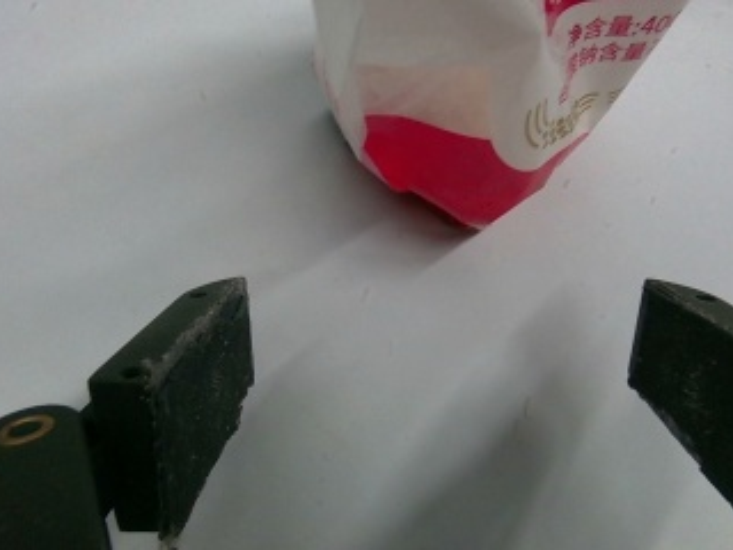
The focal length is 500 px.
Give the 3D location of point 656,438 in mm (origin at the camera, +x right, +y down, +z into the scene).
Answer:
(72, 41, 118)

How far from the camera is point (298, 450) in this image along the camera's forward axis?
0.366ft

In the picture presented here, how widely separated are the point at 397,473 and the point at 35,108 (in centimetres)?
15.0

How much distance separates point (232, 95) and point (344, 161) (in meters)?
0.045

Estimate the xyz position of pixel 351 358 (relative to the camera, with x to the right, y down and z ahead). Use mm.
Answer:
(-3, 21, 123)

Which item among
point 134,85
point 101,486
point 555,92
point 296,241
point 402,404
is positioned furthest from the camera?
point 134,85

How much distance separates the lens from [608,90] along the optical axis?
4.56 inches

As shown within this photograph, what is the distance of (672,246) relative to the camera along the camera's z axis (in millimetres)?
148

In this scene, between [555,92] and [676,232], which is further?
[676,232]

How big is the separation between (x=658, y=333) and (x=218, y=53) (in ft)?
0.534

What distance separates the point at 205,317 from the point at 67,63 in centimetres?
13.8

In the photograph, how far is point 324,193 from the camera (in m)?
0.148

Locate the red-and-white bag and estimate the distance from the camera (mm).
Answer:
(475,104), 90 mm

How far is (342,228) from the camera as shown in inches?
5.59

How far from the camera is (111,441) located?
0.065 m

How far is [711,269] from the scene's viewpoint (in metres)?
0.145

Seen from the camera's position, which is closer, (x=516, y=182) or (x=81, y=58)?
(x=516, y=182)

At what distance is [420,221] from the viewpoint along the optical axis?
0.145 meters
